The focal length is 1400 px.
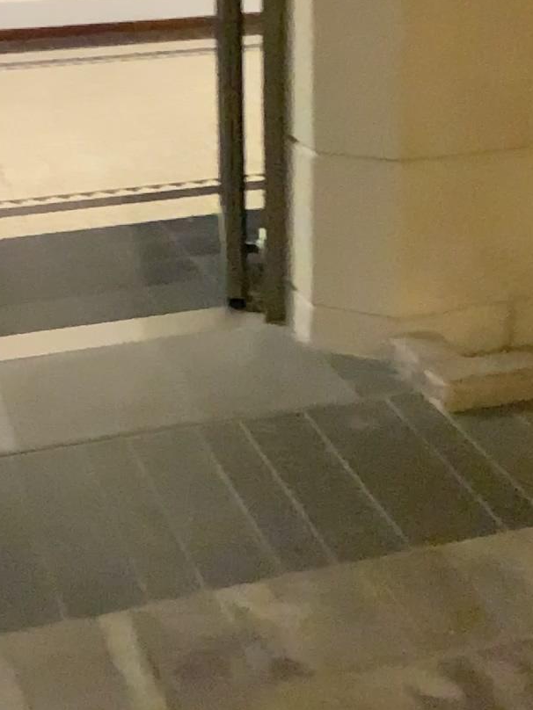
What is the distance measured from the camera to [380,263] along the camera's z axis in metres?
3.34

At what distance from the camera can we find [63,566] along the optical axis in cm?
261

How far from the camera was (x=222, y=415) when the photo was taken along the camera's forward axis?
124 inches

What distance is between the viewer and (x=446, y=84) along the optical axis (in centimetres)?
320

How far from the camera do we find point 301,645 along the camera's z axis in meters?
2.40

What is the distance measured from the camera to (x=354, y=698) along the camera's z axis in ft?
7.45

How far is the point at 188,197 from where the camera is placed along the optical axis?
4674mm

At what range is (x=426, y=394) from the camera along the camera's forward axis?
324cm

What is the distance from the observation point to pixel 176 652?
2.38m
